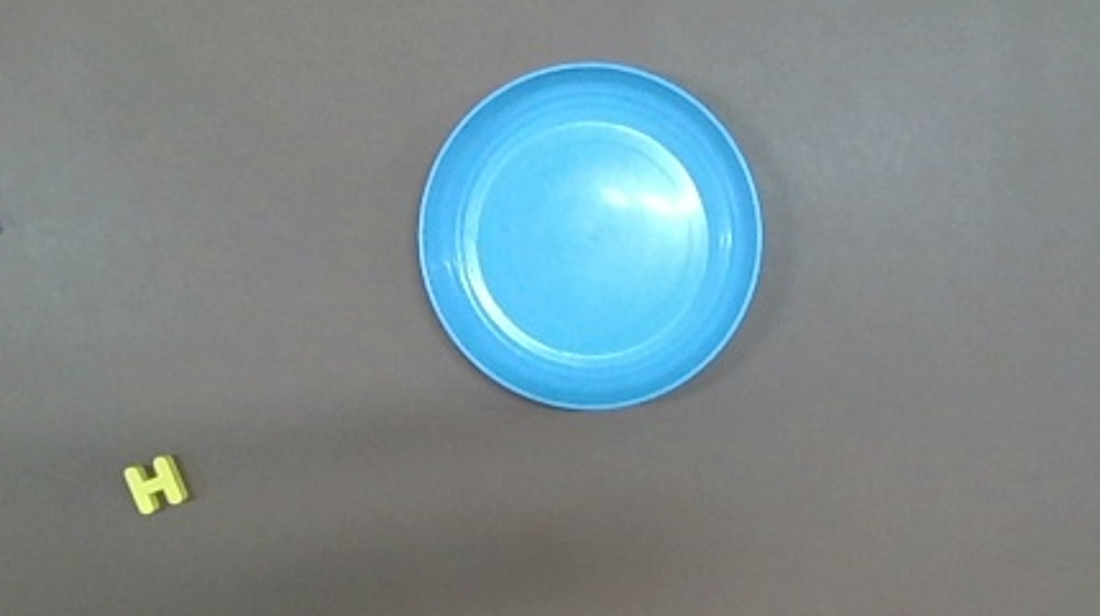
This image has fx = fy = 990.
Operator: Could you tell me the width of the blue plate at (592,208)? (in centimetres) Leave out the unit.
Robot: 19.7
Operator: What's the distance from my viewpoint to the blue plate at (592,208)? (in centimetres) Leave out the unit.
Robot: 58.4
